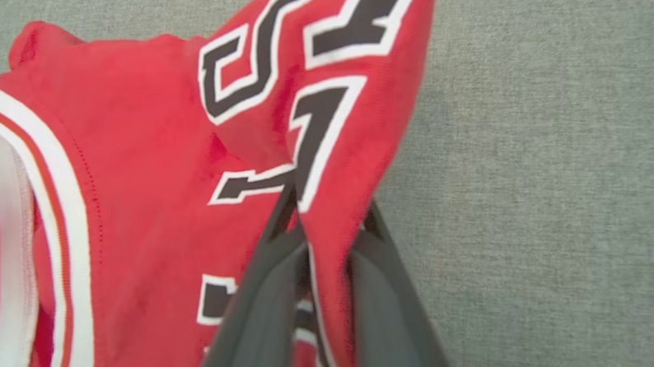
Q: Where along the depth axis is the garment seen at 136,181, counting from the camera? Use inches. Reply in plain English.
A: From where the picture was taken, the garment seen at 136,181 is about 5.8 inches away.
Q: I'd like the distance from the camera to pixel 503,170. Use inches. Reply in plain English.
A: As far as I can tell, pixel 503,170 is 6.4 inches from the camera.
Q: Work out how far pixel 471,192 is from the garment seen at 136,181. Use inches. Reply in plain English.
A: The garment seen at 136,181 lies at a distance from pixel 471,192 of about 5.1 inches.
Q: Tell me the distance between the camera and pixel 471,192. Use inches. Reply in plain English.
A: Relative to the camera, pixel 471,192 sits at a depth of 6.5 inches.
